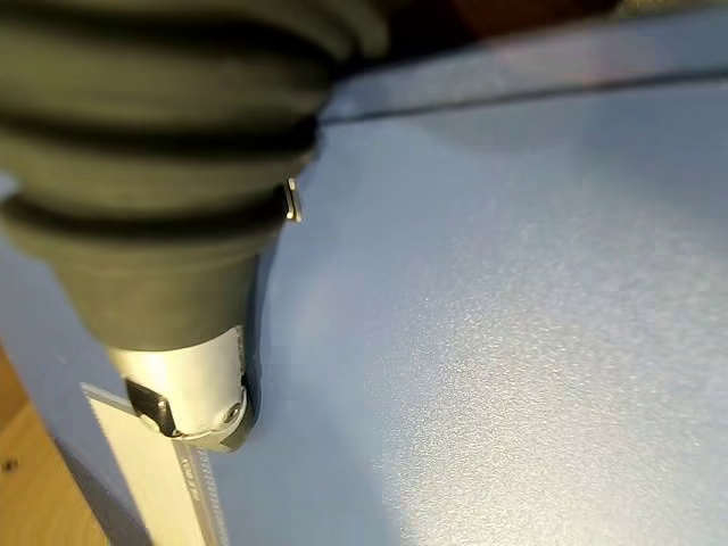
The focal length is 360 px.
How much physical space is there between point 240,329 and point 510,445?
8.0 cm

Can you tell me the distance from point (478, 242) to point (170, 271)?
0.212 feet

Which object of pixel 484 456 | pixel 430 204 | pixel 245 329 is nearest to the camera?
pixel 430 204

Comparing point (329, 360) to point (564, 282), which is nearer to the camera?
point (564, 282)

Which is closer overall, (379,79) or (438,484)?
(379,79)

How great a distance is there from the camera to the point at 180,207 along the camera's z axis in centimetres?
6.7

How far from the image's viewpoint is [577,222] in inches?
2.43

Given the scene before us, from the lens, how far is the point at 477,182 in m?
0.065

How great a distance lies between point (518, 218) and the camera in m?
0.065

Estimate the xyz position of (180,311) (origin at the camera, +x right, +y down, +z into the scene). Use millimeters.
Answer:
(-46, 6, 101)

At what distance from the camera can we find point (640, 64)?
0.049m

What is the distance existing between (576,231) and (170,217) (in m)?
0.073

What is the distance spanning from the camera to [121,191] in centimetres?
6.2

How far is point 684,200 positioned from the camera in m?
0.053

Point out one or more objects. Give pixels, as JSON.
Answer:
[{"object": "blue cover", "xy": [512, 342]}]

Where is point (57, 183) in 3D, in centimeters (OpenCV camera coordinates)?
(-4.8, -1.8, 6.1)

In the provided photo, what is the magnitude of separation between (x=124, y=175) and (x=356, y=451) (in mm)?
95

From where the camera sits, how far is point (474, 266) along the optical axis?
73 millimetres
